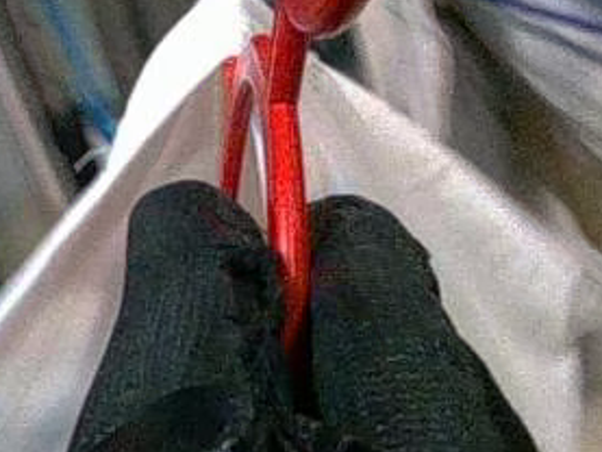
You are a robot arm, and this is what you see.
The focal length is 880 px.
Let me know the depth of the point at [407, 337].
2.9 inches

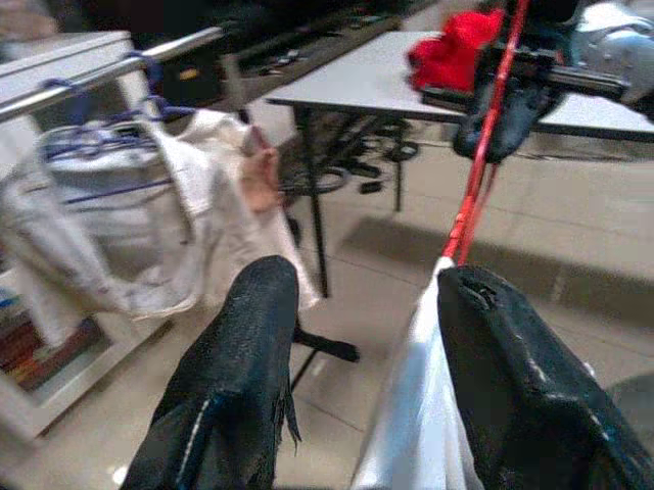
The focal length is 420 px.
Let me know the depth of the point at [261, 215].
32.5 inches

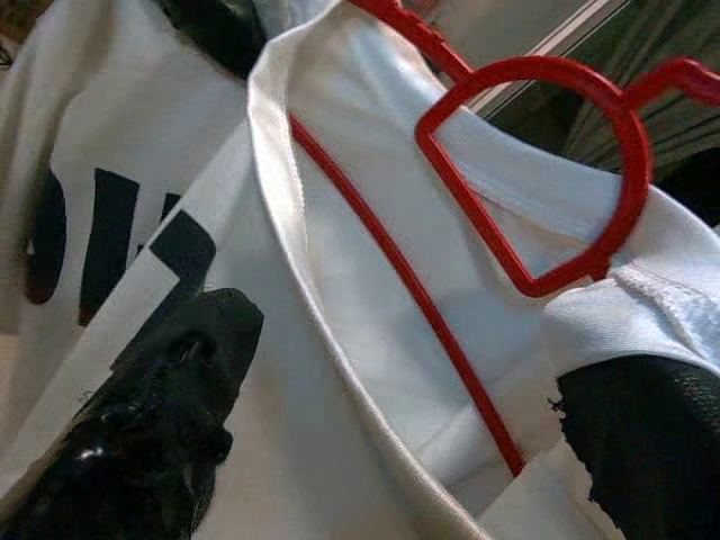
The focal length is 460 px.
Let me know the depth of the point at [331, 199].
7.2 inches

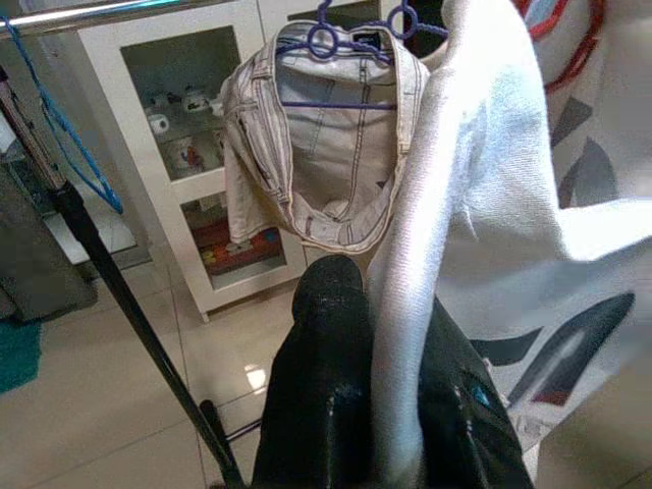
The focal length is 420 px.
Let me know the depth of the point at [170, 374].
27.3 inches

